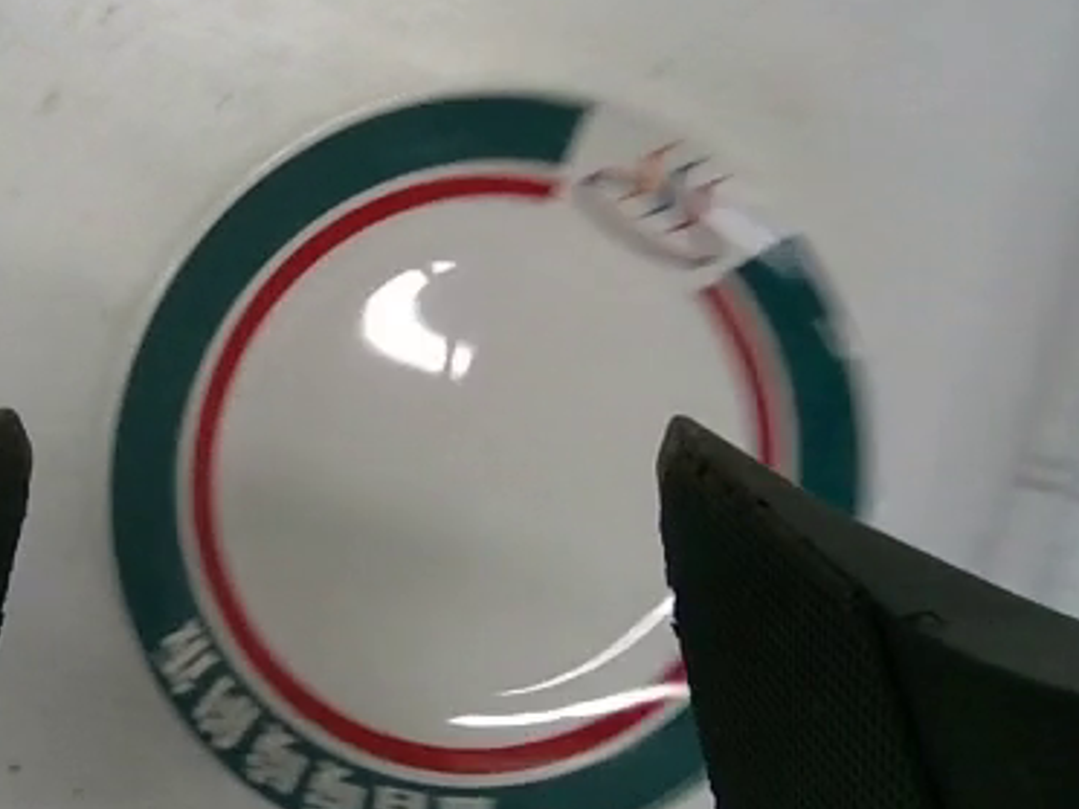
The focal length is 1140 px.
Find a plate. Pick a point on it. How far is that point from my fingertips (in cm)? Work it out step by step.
Where the fingertips would meet: pixel (338, 445), depth ≈ 14.9 cm
Plate: pixel (488, 476), depth ≈ 30.4 cm
Ahead = object depth - fingertip depth = 30.4 - 14.9 = 15.5 cm
Right of the fingertips ≈ 3.4 cm
Down from the fingertips ≈ 2.6 cm
Distance = √(ahead² + right² + down²) = √(15.5² + 3.4² + 2.6²) = 16.1 cm
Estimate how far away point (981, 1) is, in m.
0.314
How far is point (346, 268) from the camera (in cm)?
29.2
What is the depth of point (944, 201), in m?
0.318
